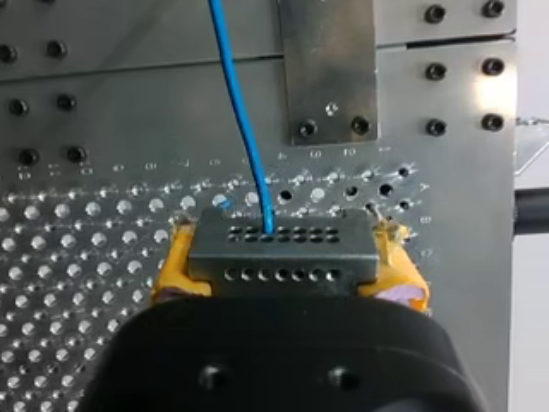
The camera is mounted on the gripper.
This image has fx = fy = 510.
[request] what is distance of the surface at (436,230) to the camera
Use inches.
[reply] 12.9 inches
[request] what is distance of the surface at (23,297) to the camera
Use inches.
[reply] 13.7 inches
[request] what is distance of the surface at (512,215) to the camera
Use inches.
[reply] 12.6 inches
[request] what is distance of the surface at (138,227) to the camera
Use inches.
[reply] 12.9 inches
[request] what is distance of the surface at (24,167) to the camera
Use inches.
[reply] 12.8 inches
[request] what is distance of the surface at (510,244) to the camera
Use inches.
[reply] 12.8 inches
